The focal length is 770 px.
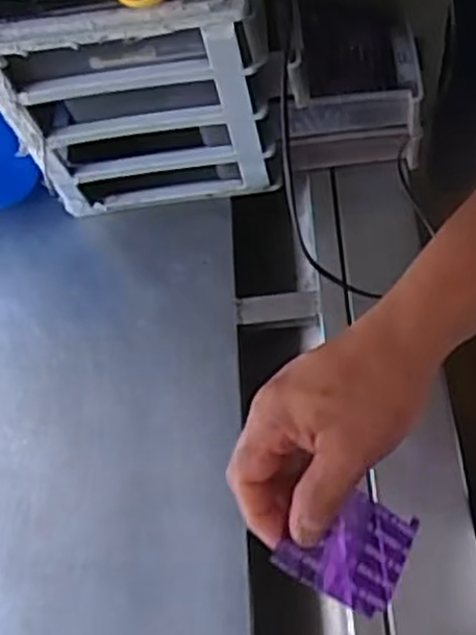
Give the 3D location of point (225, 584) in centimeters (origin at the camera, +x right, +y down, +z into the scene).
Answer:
(-0.7, 21.0, 66.3)

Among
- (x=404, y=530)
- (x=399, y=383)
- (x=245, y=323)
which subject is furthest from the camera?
(x=245, y=323)

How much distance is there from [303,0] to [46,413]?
459mm

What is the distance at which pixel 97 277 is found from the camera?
0.76 m

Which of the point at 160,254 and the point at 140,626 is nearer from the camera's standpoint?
the point at 140,626

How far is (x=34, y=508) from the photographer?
697mm

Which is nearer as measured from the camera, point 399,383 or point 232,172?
point 399,383

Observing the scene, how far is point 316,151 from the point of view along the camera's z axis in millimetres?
730

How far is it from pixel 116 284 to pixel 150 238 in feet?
0.18

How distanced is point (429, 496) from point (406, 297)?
38.5 centimetres

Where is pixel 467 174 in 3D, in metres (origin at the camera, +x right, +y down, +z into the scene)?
(0.355, -0.219, 1.145)

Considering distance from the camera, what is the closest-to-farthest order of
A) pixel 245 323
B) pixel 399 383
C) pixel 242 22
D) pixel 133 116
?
pixel 399 383 < pixel 242 22 < pixel 133 116 < pixel 245 323

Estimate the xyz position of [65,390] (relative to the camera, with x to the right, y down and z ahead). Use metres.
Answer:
(-0.152, 0.062, 0.730)

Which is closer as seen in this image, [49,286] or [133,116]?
[133,116]

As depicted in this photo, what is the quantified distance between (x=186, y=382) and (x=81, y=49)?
0.988 feet

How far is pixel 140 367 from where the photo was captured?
724 millimetres

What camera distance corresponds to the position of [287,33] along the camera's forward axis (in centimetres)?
60.9

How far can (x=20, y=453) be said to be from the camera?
0.72 meters

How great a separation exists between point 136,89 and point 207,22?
0.10 m

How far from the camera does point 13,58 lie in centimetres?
57.1

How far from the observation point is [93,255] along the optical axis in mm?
773

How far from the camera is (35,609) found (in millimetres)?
675

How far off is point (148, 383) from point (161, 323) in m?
0.06
